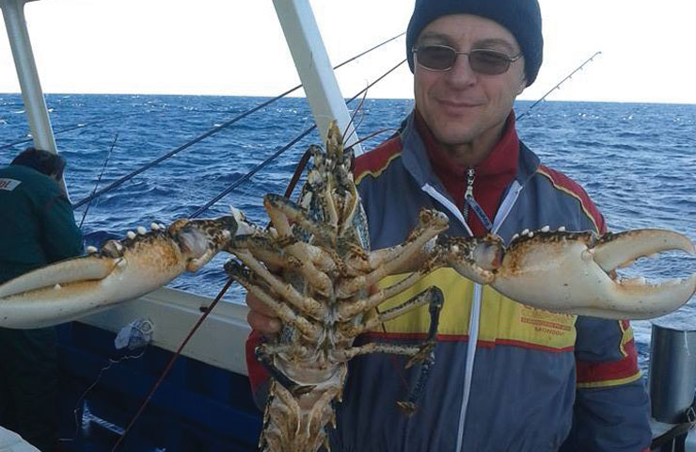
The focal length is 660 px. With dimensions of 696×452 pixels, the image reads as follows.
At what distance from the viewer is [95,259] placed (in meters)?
1.45

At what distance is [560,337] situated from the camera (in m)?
2.11

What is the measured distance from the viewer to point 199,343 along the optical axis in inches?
148

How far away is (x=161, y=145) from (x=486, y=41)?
15449 mm

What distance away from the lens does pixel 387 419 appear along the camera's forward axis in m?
2.13

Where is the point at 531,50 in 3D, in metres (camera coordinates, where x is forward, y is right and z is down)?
(2.23, 0.62, -0.60)

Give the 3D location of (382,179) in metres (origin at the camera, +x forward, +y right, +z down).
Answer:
(2.27, 0.12, -0.16)

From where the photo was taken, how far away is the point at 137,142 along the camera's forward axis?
1800 cm

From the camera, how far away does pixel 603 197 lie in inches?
511

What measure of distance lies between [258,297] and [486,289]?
74cm

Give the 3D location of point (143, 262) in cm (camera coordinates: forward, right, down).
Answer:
(150, -47, 8)

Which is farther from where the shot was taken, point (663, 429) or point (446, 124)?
point (663, 429)

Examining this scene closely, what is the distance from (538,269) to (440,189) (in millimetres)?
629

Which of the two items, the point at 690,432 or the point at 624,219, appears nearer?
the point at 690,432

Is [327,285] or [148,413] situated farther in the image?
[148,413]

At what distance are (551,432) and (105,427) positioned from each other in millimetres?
3317

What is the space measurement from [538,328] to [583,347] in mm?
241

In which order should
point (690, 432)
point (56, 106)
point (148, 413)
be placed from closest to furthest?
point (690, 432)
point (148, 413)
point (56, 106)

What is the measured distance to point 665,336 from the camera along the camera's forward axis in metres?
2.76

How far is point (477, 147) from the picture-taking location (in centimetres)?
223

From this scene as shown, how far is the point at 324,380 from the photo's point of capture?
206 cm

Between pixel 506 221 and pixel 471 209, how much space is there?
12cm

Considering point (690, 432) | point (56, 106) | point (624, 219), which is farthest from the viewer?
point (56, 106)
